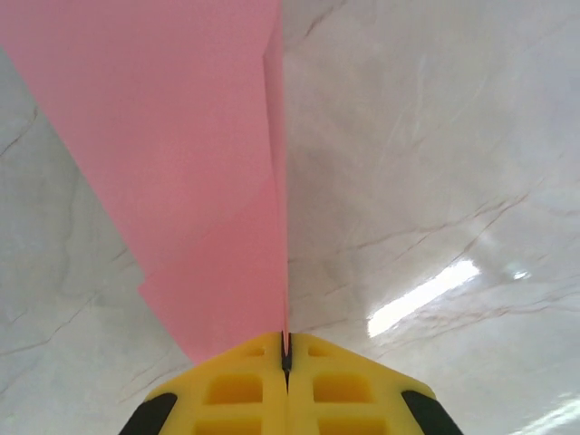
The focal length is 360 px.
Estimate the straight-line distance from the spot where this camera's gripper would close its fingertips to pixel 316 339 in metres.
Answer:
0.013

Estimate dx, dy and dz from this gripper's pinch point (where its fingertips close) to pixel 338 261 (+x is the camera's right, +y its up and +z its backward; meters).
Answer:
(0.016, 0.021, -0.022)

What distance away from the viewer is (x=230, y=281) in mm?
115

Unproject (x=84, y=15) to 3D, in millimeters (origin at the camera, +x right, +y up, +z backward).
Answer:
(-60, 61, -106)

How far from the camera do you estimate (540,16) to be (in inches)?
4.18

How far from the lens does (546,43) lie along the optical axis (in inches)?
4.21

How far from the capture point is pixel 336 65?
10.8cm

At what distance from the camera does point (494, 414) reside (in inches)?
4.70

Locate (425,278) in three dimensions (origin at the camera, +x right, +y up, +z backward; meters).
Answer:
(0.045, -0.019, -0.115)

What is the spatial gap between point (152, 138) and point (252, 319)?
0.065 metres

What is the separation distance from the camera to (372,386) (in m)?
0.064

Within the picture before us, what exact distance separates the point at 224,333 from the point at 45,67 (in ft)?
0.328

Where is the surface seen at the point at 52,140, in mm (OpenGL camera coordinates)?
(-73, 25, -111)

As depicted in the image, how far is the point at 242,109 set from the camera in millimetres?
108

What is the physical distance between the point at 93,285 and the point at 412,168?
4.31 inches

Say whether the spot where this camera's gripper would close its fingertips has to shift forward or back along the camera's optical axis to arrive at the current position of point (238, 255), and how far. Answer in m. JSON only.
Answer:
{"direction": "forward", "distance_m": 0.021}

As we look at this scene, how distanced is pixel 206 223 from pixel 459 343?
3.62 inches

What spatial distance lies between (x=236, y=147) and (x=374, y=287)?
0.205 feet

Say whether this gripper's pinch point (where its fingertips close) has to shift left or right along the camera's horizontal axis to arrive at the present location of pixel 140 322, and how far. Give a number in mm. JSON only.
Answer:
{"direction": "left", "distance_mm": 48}

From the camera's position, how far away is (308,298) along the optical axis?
11.6 cm

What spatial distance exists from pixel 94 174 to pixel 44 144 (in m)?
0.018

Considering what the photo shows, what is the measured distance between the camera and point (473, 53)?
0.107 m
